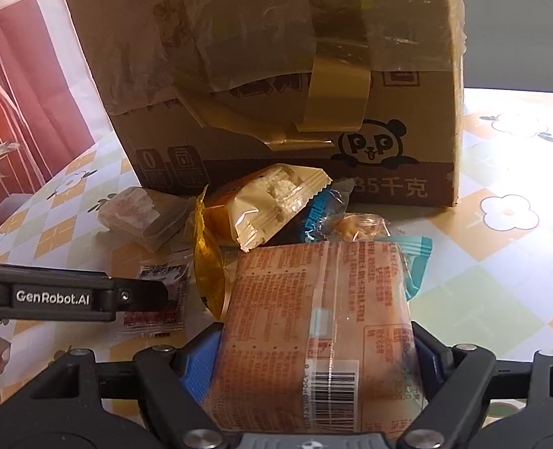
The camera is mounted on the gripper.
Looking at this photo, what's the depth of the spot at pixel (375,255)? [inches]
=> Roughly 5.7 in from the viewpoint.
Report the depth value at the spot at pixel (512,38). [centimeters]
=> Depth: 108.6 cm.
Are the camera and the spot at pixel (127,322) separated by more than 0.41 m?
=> no
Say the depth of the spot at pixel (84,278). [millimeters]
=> The depth is 160 mm.
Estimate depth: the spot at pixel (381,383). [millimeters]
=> I'd say 102 mm.
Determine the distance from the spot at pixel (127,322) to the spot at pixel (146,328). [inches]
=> 0.8 in
